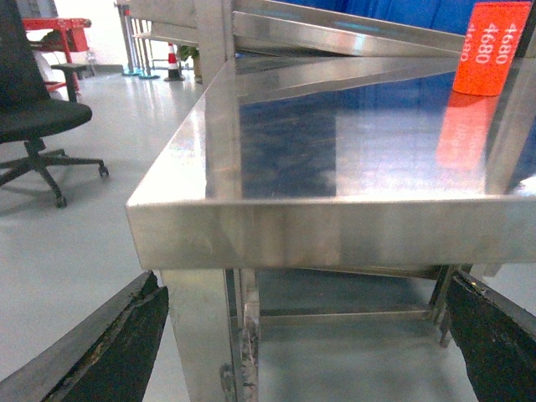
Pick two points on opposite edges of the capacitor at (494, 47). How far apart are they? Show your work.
Real span ≈ 5.0 cm
Opposite edges: (465, 38), (513, 54)
Span in the image = sqrt((513 - 465)^2 + (54 - 38)^2) = 51 px
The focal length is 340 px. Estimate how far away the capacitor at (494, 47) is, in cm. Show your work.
Depth = focal length * real span / span in the image = 340 * 5.0 / 51 = 33.3 cm
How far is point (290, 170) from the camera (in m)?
0.199
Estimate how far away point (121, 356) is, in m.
0.075
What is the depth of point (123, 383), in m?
0.077
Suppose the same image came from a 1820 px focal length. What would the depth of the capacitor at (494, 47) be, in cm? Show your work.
Depth = focal length * real span / span in the image = 1820 * 5.0 / 51 = 178.4 cm
